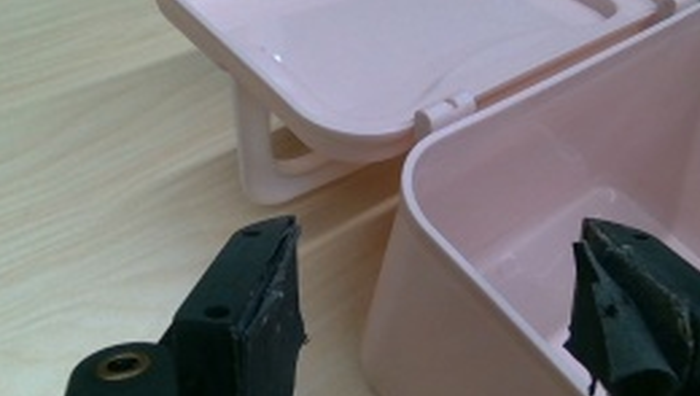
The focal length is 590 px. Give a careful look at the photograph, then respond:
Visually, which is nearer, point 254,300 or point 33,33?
point 254,300

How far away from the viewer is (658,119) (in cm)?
29.3

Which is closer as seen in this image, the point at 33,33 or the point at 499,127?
the point at 499,127

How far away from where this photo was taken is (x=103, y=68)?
36.1 centimetres

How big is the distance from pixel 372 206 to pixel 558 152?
105 millimetres

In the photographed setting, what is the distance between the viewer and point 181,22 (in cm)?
24.9

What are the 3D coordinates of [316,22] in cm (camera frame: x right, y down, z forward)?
(-1.5, -7.9, 27.1)

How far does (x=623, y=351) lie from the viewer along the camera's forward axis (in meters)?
0.08

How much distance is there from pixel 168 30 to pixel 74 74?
0.218ft

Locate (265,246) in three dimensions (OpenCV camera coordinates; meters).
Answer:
(-0.013, 0.008, 0.094)

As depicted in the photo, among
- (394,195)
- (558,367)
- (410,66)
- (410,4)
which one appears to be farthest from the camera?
(394,195)

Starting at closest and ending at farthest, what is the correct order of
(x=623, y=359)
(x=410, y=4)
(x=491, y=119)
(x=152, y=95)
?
(x=623, y=359) < (x=491, y=119) < (x=410, y=4) < (x=152, y=95)

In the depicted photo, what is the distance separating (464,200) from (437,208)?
20 millimetres

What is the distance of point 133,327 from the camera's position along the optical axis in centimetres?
26.2

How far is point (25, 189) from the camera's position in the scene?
300mm

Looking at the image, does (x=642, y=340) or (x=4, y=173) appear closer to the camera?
(x=642, y=340)

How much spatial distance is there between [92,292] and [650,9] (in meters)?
0.28

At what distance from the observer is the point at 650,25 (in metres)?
0.26

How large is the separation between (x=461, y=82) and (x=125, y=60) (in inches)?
8.93

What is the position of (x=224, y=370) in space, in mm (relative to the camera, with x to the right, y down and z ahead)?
(-16, 22, 74)

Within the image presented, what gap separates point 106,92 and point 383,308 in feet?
0.75

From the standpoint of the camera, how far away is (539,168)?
25.8 centimetres

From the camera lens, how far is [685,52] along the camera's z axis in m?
0.26
